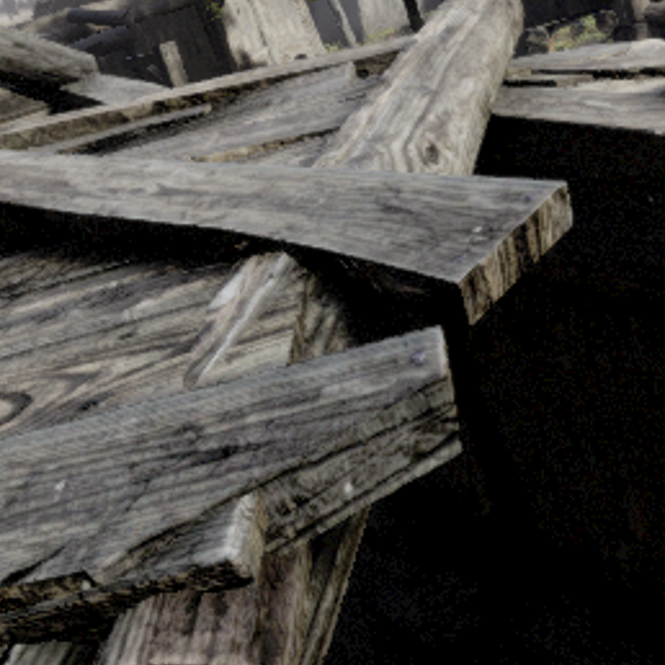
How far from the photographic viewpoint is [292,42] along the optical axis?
1181 inches

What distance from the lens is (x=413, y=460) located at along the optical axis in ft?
3.74

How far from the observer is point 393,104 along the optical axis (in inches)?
95.5

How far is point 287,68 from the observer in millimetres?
4352

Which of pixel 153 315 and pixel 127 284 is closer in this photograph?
pixel 153 315

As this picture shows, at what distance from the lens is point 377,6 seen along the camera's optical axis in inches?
1371

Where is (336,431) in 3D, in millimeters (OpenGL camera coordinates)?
(10, -118, -1123)

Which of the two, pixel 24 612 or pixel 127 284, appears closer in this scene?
pixel 24 612

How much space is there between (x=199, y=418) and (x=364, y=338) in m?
0.43

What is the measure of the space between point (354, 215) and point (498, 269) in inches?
15.1

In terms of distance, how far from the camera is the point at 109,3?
24489mm

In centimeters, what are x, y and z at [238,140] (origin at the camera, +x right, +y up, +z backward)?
(-33, 69, -291)

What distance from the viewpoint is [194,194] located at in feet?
6.96

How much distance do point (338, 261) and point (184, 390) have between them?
0.39 m

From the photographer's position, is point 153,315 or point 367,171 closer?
point 153,315

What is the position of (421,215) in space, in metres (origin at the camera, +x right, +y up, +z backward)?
(0.18, 0.24, -1.65)

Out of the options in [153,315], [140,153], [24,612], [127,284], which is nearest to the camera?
[24,612]

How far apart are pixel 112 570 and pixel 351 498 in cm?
29

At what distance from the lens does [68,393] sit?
1514 mm

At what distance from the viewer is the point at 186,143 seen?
308 cm

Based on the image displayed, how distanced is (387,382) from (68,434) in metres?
0.50

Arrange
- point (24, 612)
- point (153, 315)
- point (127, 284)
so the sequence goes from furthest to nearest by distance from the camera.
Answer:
point (127, 284), point (153, 315), point (24, 612)

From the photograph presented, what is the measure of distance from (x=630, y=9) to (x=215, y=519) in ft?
36.1
